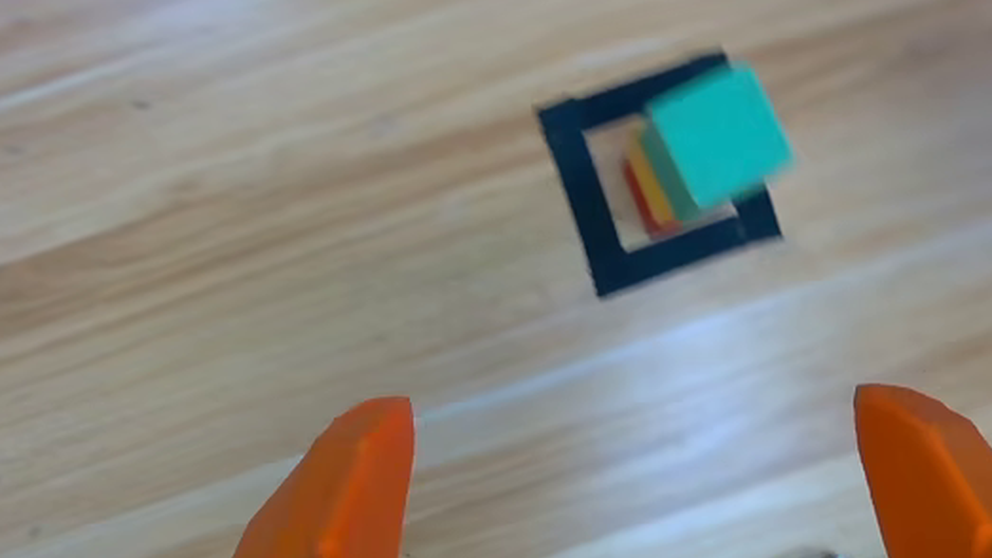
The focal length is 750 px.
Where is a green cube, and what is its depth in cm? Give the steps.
Location: (716, 143)
Opposite edges: (655, 167), (772, 112)
Apparent size = √((772 - 655)² + (167 - 112)²) = 129 px
Real size ≈ 5.1 cm
Distance from the camera = focal length × real size / apparent size = 750 × 5.1 / 129 = 29.7 cm
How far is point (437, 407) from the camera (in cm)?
38.7
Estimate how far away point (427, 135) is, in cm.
38.1
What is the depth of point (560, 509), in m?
0.392
